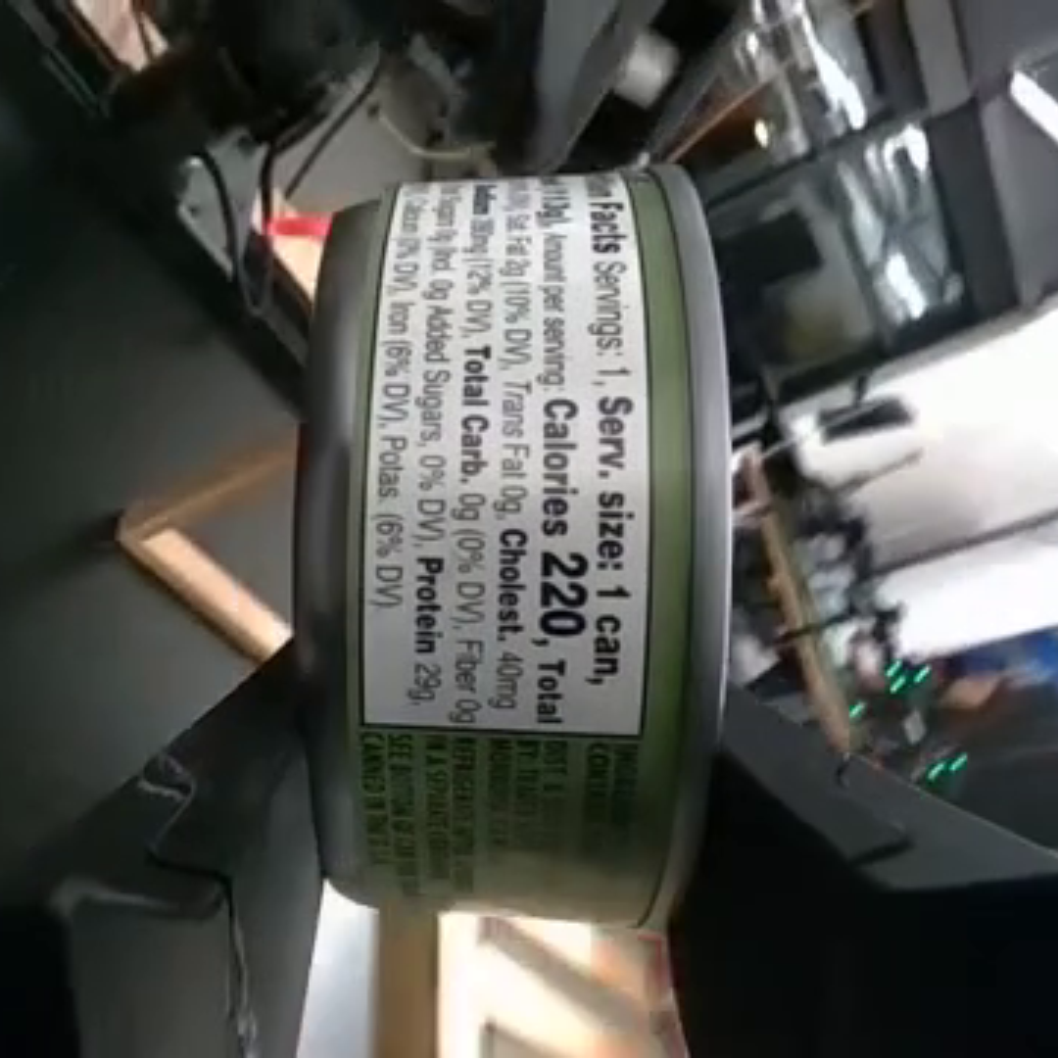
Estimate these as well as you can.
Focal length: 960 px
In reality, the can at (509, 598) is 33 mm wide.
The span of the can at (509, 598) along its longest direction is 66 mm.
